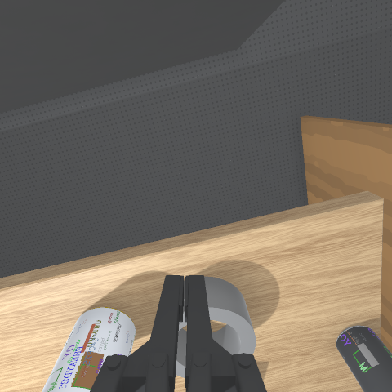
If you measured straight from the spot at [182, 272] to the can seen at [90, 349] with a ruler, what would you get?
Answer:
4.6 inches.
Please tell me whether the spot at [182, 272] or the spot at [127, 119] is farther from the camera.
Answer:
The spot at [127, 119].
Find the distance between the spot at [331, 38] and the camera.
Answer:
30.2 inches.
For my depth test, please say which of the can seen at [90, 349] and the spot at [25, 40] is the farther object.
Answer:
The spot at [25, 40].
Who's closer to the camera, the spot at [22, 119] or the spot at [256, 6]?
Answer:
The spot at [256, 6].
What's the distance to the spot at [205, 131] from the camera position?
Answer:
33.6 inches.
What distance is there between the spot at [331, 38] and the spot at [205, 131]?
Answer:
18.8 inches.
